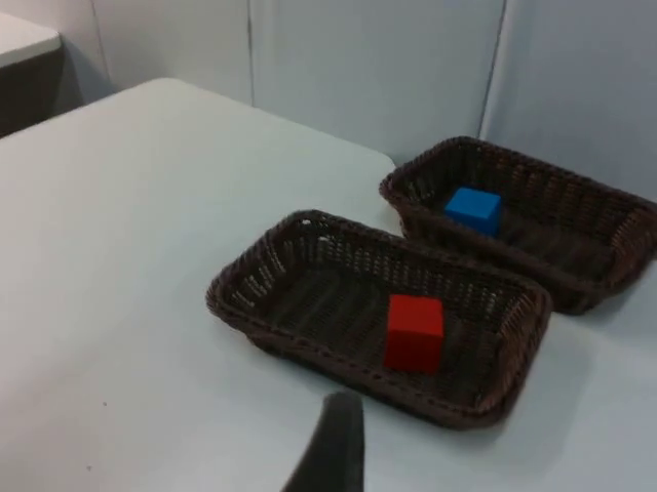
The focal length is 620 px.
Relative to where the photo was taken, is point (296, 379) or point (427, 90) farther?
point (427, 90)

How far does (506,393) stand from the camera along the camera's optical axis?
1.624 ft

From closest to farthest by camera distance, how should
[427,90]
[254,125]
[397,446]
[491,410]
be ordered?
[491,410], [397,446], [427,90], [254,125]

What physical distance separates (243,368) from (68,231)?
319 mm

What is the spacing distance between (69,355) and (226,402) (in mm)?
164

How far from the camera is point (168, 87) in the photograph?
1.100 m

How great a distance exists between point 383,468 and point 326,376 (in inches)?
4.10

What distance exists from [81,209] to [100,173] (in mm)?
91

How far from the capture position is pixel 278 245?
660 mm

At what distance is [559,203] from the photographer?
0.756 meters

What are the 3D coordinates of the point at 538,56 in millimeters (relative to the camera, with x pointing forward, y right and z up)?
(725, 242, 238)

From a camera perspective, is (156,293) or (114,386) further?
(156,293)

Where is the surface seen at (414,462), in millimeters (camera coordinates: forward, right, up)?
(510, 71, -162)

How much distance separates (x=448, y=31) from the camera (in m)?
0.772

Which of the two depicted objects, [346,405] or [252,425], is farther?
[252,425]

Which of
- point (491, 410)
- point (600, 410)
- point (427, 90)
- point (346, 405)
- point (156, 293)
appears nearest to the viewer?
point (346, 405)

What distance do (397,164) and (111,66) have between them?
64.0cm

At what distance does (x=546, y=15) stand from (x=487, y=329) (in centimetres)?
35.8

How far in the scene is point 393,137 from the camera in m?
0.903

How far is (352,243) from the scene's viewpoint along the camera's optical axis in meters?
0.674

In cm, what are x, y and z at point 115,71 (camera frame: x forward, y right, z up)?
(121.7, -40.8, 37.3)

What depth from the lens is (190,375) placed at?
578 mm

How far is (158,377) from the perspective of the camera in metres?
0.576
